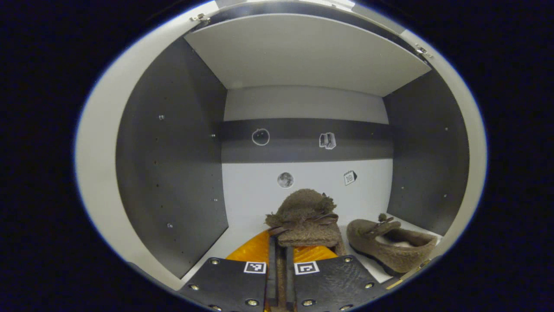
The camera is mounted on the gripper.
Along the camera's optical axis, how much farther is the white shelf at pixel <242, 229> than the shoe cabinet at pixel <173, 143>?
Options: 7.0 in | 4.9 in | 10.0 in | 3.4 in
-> 7.0 in
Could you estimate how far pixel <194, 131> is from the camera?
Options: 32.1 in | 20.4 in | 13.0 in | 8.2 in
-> 8.2 in
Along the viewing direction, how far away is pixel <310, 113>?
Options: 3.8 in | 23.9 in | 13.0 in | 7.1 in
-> 13.0 in
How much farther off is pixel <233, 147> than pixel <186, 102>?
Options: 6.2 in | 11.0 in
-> 6.2 in
